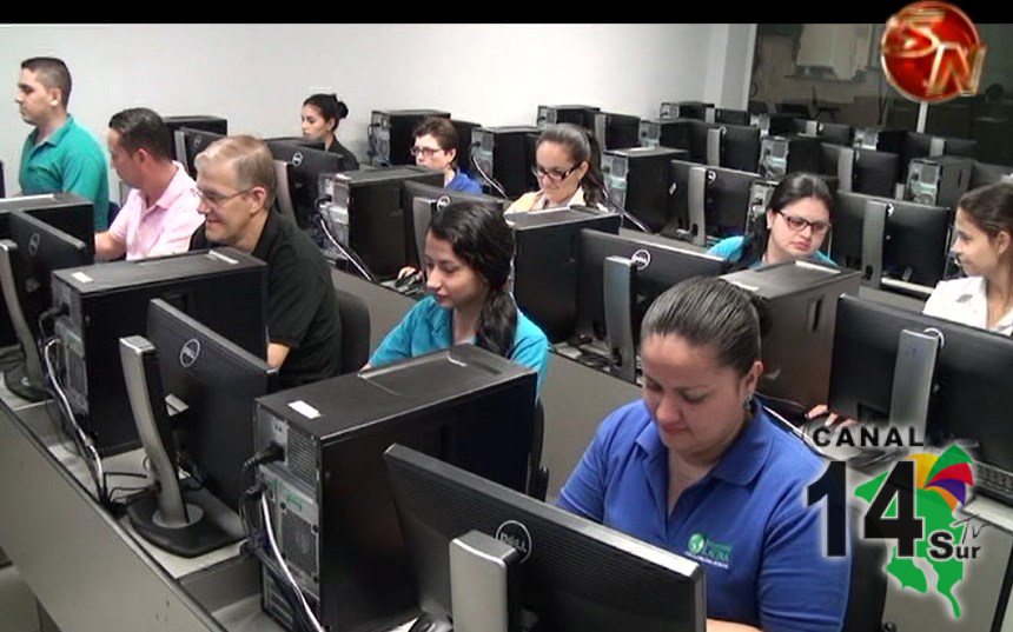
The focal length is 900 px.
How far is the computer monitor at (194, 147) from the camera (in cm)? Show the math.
Edge pixels: (174, 135), (224, 135)
Real size ≈ 26.3 cm
Size in the image = 224 − 174 = 50 px
Depth = focal length × real size / size in the image = 900 × 26.3 / 50 = 473.4 cm
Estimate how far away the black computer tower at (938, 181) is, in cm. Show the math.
Edge pixels: (905, 181), (970, 181)
Real size ≈ 33.3 cm
Size in the image = 970 − 905 = 65 px
Depth = focal length × real size / size in the image = 900 × 33.3 / 65 = 461.1 cm
